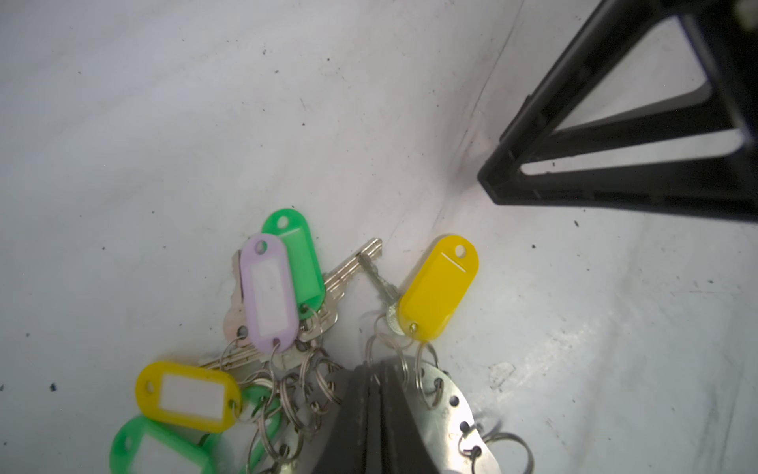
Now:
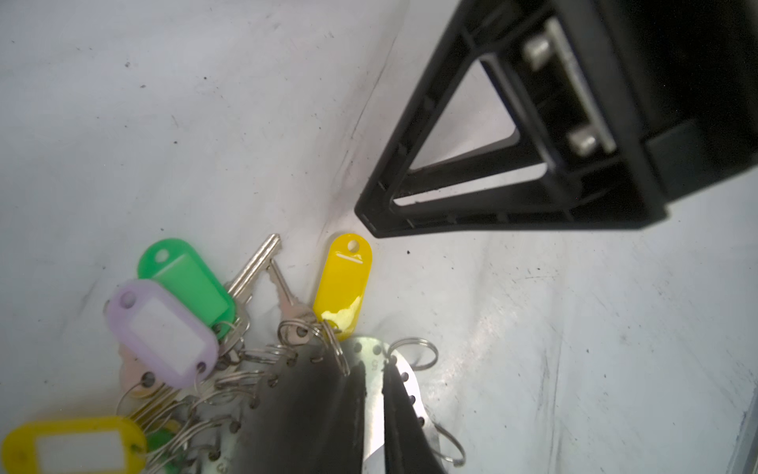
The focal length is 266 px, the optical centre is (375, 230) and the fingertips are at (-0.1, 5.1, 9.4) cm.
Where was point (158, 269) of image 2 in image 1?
[278, 233]
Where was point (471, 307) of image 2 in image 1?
[610, 318]
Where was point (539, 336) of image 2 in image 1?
[706, 366]
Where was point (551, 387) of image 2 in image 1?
[720, 433]
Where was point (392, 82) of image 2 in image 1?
[520, 49]
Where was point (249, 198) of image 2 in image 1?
[365, 180]
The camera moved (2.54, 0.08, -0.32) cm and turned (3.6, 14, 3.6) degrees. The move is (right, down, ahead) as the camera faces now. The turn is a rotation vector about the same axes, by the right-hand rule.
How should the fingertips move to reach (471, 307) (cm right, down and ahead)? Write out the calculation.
Match in image 1: (610, 318)
Lens distortion: small
Corrected for the turn = (610, 318) rotated by (-3.6, -14, -3.6) degrees = (521, 310)
Parallax in x = 521 - 471 = 50 px
Pixels from centre = 521 - 375 = 146 px
Depth = (focal length · move right - pixels from centre · move ahead) / parallax = (266 · 2.54 - 146 · (-0.32)) / 50 = (675.64 - (-46.72)) / 50 = 722.36 / 50 = 14.4 cm
Right of the camera ≈ 5.2 cm
Down from the camera ≈ 3.9 cm
From the fingertips = (right, down, depth) - fingertips = (5.2, 3.9, 14.4) - (-0.1, 5.1, 9.4) = (5.3, -1.2, 5.0) cm
Between the fingers? no
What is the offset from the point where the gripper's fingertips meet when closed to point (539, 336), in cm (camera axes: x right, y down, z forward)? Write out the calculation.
Match in image 1: (706, 366)
Lens distortion: small
Corrected for the turn = (706, 366) rotated by (-3.6, -14, -3.6) degrees = (589, 339)
Parallax in x = 589 - 539 = 50 px
Pixels from centre = 589 - 375 = 214 px
Depth = (focal length · move right - pixels from centre · move ahead) / parallax = (266 · 2.54 - 214 · (-0.32)) / 50 = (675.64 - (-68.48)) / 50 = 744.12 / 50 = 14.9 cm
Right of the camera ≈ 9.2 cm
Down from the camera ≈ 5.6 cm
From the fingertips = (right, down, depth) - fingertips = (9.2, 5.6, 14.9) - (-0.1, 5.1, 9.4) = (9.3, 0.5, 5.5) cm
Between the fingers? no
